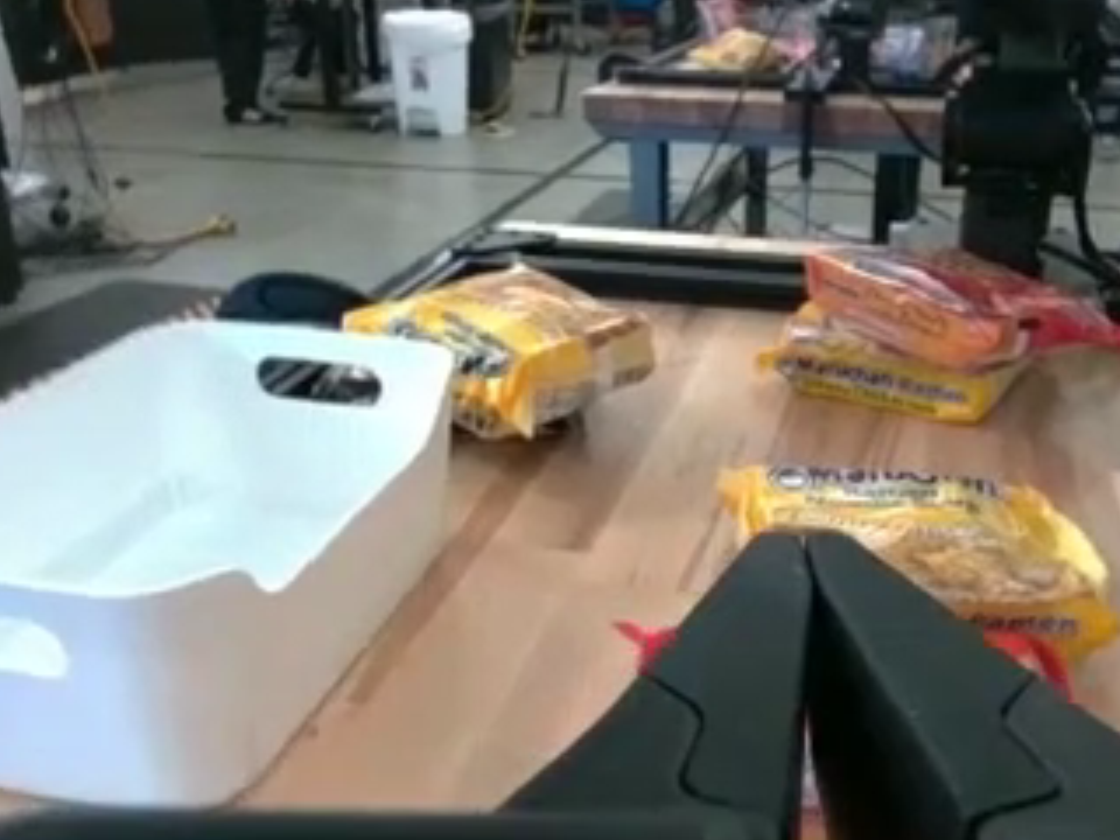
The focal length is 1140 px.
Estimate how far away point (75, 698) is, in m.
0.308
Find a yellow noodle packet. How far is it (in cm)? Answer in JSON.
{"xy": [831, 365], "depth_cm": 61.8}
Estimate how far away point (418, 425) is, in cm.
43.7
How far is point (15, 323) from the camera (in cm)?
331.5
